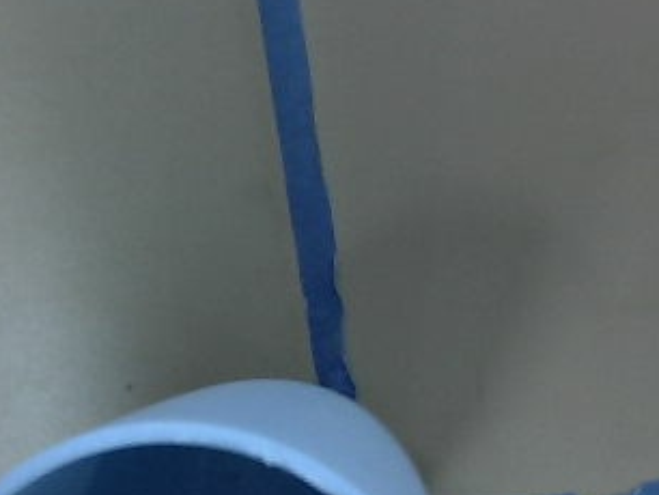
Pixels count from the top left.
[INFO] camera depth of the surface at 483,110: 23.7 centimetres
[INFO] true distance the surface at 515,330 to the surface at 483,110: 5.3 centimetres
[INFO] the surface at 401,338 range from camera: 24.5 centimetres
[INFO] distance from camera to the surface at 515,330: 24.3 centimetres
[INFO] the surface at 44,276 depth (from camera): 24.9 centimetres
